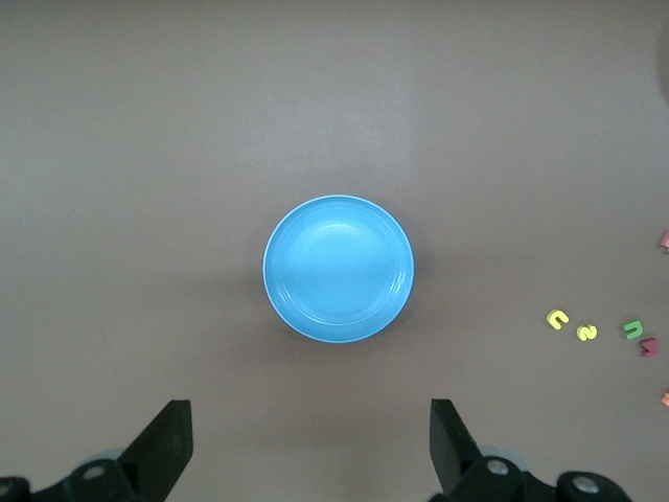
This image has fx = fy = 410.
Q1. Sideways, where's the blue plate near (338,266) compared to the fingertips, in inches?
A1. right 0.4

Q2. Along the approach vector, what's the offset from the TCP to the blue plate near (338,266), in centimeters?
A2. 38.7

